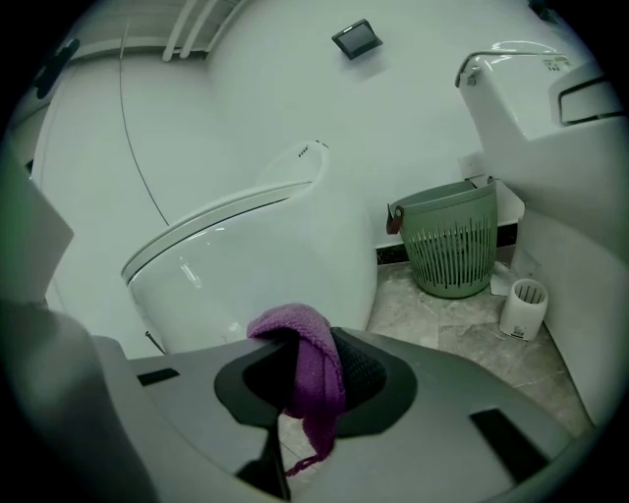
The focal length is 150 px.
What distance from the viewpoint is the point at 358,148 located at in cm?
59.8

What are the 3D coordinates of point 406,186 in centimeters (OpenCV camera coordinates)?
(39.0, -28.9, 56.4)

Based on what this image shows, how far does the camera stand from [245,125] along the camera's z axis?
2.751 feet

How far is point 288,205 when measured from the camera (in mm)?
220

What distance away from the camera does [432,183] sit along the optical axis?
0.496 meters

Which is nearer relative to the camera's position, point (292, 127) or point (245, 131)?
point (292, 127)

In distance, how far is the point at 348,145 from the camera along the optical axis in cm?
61.3

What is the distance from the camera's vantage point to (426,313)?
37.4 cm

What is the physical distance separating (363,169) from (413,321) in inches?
25.80

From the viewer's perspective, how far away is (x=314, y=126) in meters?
0.642

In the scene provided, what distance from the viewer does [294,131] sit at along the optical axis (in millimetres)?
704

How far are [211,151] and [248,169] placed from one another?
0.322 metres

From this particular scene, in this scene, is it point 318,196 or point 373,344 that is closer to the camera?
point 373,344

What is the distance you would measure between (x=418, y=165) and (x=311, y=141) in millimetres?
450

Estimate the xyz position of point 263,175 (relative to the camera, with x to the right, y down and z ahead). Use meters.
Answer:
(-0.215, -0.309, 0.541)

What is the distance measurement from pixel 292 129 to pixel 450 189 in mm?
850

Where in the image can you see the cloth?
(309, 369)

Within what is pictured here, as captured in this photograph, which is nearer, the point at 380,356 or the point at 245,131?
the point at 380,356
